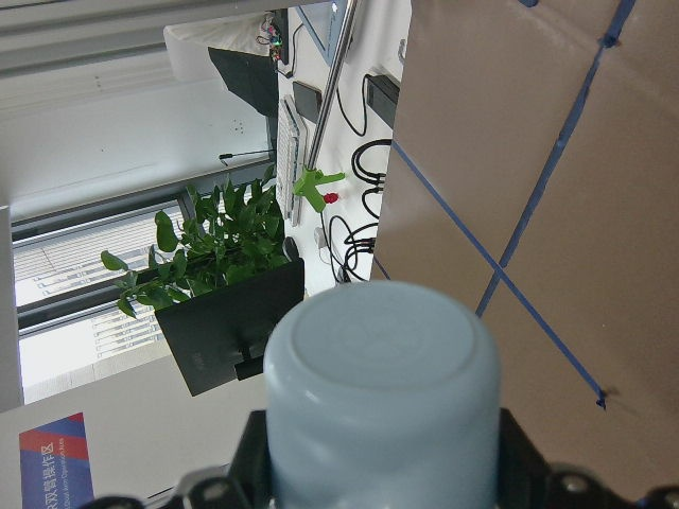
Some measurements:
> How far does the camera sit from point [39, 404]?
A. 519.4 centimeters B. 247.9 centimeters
B
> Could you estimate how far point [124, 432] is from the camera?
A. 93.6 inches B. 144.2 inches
A
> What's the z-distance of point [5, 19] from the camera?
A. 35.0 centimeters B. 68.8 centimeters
A
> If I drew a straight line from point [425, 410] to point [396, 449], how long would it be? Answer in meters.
0.010 meters.
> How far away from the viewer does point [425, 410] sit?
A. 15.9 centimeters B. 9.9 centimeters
B
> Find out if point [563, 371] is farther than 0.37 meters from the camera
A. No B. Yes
B
